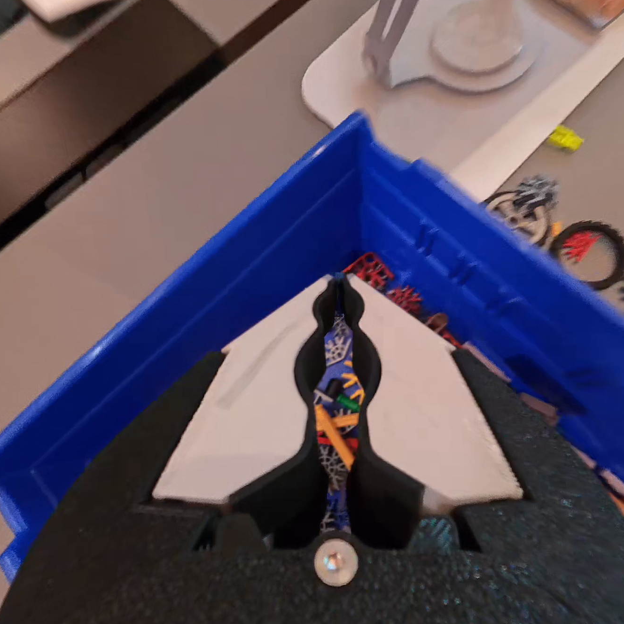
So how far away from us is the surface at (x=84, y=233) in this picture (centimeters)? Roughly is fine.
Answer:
30
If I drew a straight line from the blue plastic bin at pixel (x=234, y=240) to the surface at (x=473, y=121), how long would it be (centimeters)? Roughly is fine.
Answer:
20
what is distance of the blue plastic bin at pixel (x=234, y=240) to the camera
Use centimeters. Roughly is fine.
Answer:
16
